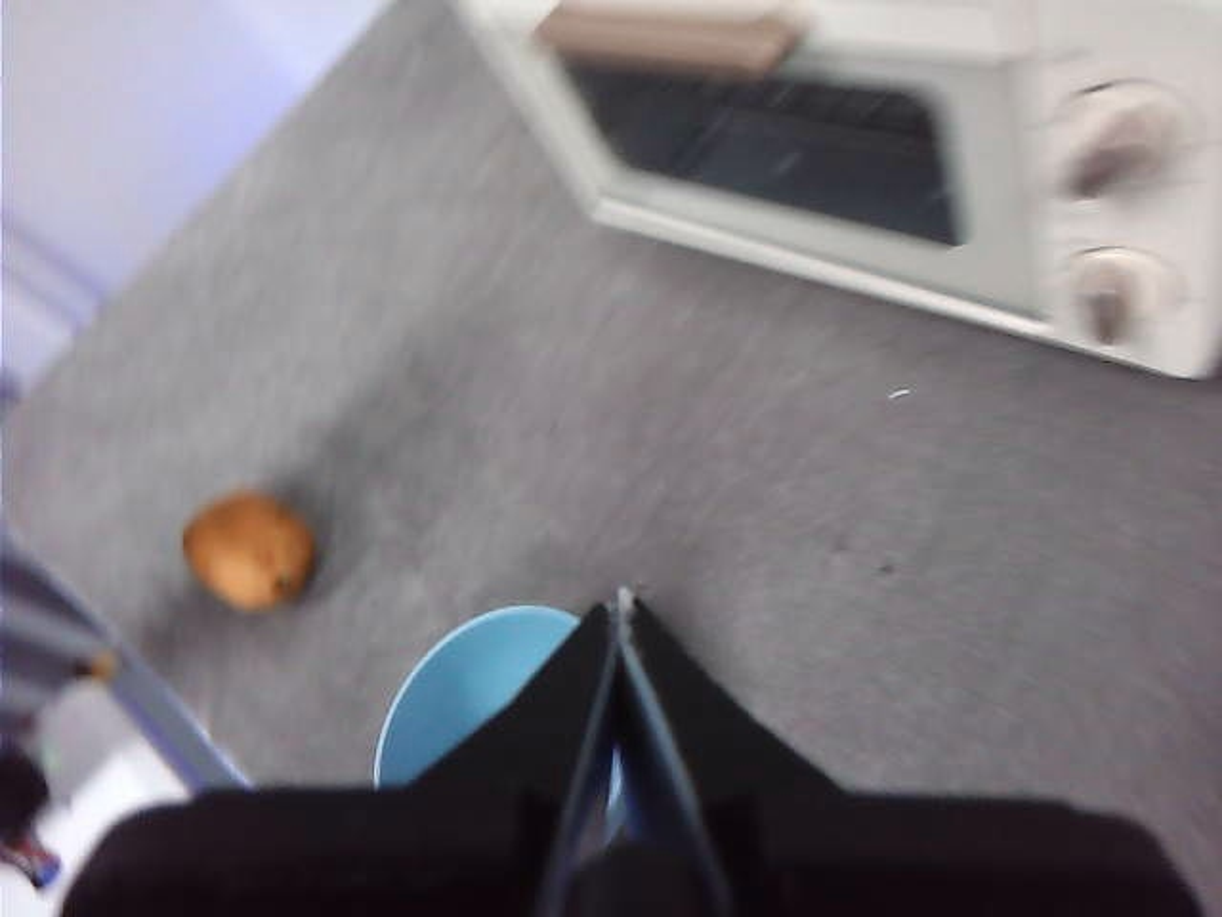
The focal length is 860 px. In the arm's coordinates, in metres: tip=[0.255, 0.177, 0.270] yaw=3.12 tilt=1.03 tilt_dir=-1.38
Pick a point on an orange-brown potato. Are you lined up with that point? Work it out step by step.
Orange-brown potato: pixel (251, 547)
Where the gripper would land if lowered vertically: (837, 897)
Offset right in the image ≈ -0.298 m
Offset up in the image ≈ 0.186 m
Image right, in the arm's axes = (cos(yaw), sin(yaw)) = (cos(3.12), sin(3.12)) = (-1.000, 0.022)
Image up, in the arm's axes = (-sin(yaw), cos(yaw)) = (-0.022, -1.000)
Move = offset right × image right + offset up × image up = -0.298 × (-1.000, 0.022) + 0.186 × (-0.022, -1.000) = (0.294, -0.193) m
Goal = tip + move = (0.255, 0.177) + (0.294, -0.193) = (0.549, -0.016) m
Length of the move = √(0.294² + (-0.193)²) = 0.352 m
Lined up (within 0.02 m)? 0.352 ≥ 0.02, so no
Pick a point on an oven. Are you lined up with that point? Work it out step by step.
Oven: pixel (898, 155)
Where the gripper would land if lowered vertically: (837, 897)
Offset right in the image ≈ 0.076 m
Offset up in the image ≈ 0.254 m
Image right, in the arm's axes = (cos(yaw), sin(yaw)) = (cos(3.12), sin(3.12)) = (-1.000, 0.022)
Image up, in the arm's axes = (-sin(yaw), cos(yaw)) = (-0.022, -1.000)
Move = offset right × image right + offset up × image up = 0.076 × (-1.000, 0.022) + 0.254 × (-0.022, -1.000) = (-0.082, -0.252) m
Goal = tip + move = (0.255, 0.177) + (-0.082, -0.252) = (0.173, -0.075) m
Length of the move = √((-0.082)² + (-0.252)²) = 0.265 m
Lined up (within 0.02 m)? 0.265 ≥ 0.02, so no
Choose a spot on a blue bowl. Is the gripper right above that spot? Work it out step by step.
Blue bowl: pixel (468, 690)
Where the gripper would land if lowered vertically: (837, 897)
Offset right in the image ≈ -0.155 m
Offset up in the image ≈ 0.090 m
Image right, in the arm's axes = (cos(yaw), sin(yaw)) = (cos(3.12), sin(3.12)) = (-1.000, 0.022)
Image up, in the arm's axes = (-sin(yaw), cos(yaw)) = (-0.022, -1.000)
Move = offset right × image right + offset up × image up = -0.155 × (-1.000, 0.022) + 0.090 × (-0.022, -1.000) = (0.153, -0.093) m
Goal = tip + move = (0.255, 0.177) + (0.153, -0.093) = (0.408, 0.084) m
Length of the move = √(0.153² + (-0.093)²) = 0.179 m
Lined up (within 0.02 m)? 0.179 ≥ 0.02, so no
